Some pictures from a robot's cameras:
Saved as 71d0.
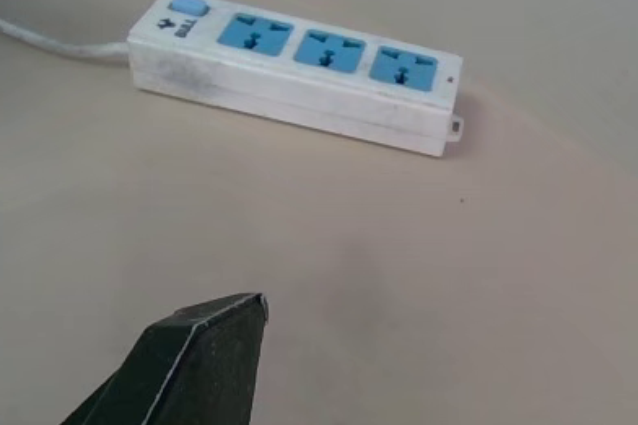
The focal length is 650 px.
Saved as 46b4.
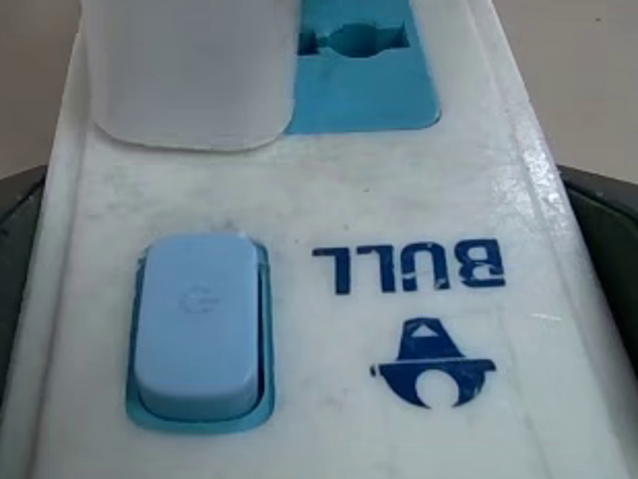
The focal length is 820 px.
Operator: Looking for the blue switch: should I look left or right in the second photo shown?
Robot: left
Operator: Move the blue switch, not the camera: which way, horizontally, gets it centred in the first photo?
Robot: right
